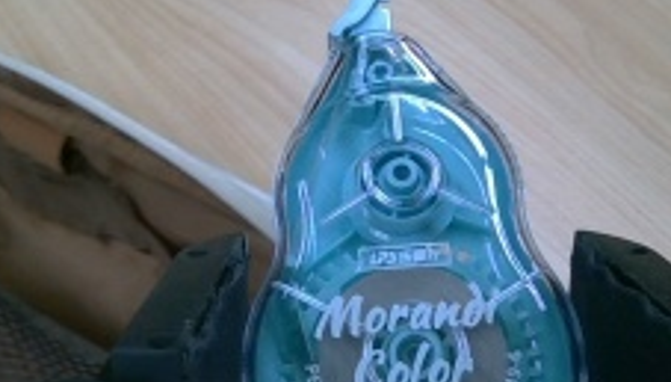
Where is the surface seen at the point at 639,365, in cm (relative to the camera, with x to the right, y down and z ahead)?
(3.8, 2.2, 7.8)

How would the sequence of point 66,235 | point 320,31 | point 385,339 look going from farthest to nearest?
1. point 320,31
2. point 66,235
3. point 385,339

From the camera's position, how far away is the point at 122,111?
0.305 meters

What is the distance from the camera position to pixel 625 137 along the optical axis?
296 millimetres

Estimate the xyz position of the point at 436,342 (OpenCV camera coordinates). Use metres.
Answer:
(0.014, 0.020, 0.086)

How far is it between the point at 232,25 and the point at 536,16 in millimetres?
152

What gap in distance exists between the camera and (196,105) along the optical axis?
0.305 metres

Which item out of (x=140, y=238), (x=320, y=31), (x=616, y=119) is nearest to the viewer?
(x=140, y=238)

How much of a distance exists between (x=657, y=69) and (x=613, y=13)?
0.123 ft

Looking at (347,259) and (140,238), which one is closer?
(347,259)

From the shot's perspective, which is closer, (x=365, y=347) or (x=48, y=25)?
(x=365, y=347)

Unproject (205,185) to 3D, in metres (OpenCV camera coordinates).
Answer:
(-0.033, -0.001, 0.167)

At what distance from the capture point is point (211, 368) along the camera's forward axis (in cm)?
7.5

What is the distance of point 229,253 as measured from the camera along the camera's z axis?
9.3 cm

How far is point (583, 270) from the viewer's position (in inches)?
3.72

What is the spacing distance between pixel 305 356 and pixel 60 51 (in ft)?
0.918

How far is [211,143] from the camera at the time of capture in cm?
29.7

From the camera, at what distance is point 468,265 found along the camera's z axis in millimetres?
88

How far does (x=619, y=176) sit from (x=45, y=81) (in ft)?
0.774

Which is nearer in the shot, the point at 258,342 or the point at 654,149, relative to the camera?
the point at 258,342

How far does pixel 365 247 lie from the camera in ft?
0.295

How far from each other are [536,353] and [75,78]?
0.927ft

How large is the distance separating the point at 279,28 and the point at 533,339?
263mm
